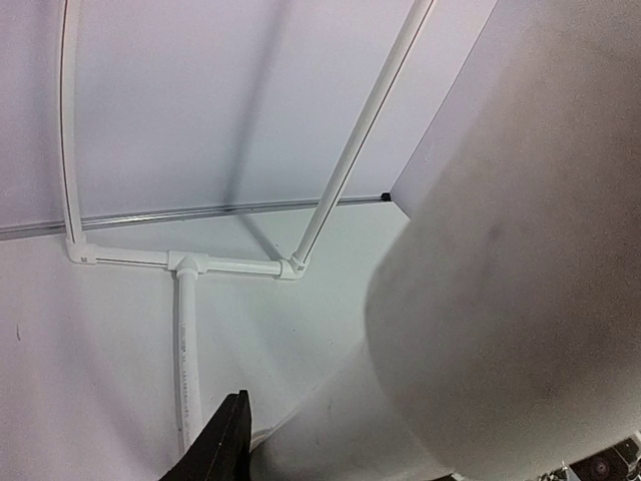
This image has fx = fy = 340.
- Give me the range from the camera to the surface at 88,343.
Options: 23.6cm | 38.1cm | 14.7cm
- 38.1cm
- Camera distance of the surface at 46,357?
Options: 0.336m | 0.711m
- 0.336m
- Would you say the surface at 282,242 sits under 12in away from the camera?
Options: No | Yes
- No
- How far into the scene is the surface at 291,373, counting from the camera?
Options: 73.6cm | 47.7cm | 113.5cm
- 47.7cm
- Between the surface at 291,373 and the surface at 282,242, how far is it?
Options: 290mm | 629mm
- 290mm
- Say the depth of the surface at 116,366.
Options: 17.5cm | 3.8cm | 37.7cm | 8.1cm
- 37.7cm
